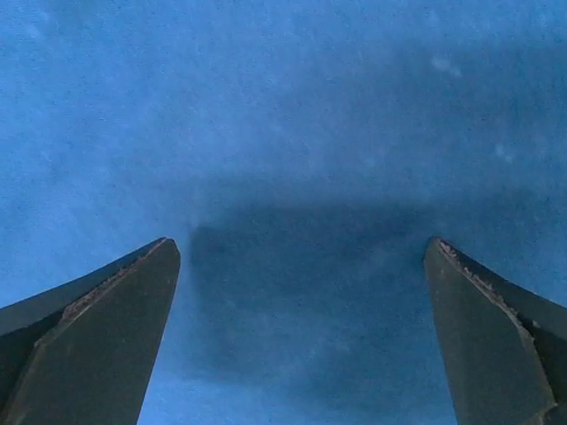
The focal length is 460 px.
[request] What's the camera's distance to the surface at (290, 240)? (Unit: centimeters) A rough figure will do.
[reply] about 15 cm
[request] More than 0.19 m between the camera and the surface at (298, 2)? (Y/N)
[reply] N
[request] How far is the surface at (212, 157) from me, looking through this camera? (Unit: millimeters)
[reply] about 149 mm
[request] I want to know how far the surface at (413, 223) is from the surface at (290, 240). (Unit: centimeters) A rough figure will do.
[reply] about 4 cm
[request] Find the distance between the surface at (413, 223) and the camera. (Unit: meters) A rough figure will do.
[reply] about 0.14 m
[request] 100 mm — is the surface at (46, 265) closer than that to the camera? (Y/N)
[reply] N
